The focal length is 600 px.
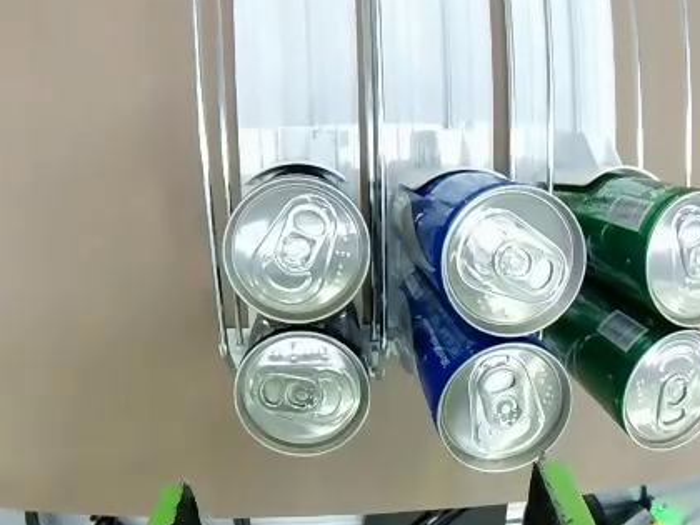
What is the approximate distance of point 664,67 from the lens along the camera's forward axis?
0.325 metres

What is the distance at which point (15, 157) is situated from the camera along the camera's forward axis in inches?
12.36

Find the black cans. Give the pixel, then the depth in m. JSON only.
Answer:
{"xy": [299, 242], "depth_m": 0.208}

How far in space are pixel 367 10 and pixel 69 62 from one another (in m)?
0.168

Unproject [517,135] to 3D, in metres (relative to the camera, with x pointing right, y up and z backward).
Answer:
(0.092, 0.071, -0.322)

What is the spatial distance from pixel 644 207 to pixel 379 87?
155 millimetres

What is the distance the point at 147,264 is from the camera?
333mm

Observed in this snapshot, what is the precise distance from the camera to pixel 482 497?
0.375 m

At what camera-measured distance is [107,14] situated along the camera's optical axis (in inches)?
11.87

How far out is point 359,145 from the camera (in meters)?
0.318

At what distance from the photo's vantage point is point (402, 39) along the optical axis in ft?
1.013

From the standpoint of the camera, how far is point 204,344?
1.130 feet

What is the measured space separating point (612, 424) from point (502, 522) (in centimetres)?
22.1

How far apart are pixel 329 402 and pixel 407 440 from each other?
0.525 ft

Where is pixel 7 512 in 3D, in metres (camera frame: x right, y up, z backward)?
(-0.349, -0.248, -0.507)

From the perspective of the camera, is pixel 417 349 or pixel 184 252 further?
pixel 184 252

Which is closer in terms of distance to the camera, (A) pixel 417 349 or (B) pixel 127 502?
(A) pixel 417 349

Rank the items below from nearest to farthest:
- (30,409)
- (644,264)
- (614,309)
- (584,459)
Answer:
(644,264) → (614,309) → (30,409) → (584,459)
